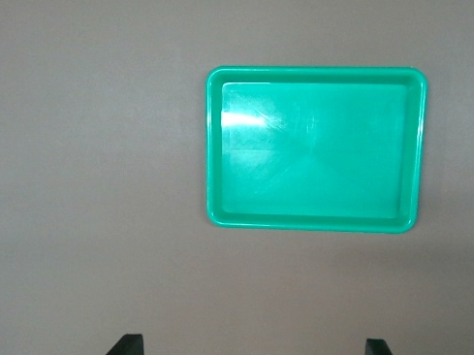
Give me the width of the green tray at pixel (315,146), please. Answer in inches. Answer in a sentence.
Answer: The estimated width of the green tray at pixel (315,146) is 13.2 in.
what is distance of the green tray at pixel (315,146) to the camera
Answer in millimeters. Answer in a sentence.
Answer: The distance between the lens and the green tray at pixel (315,146) is 609 mm.
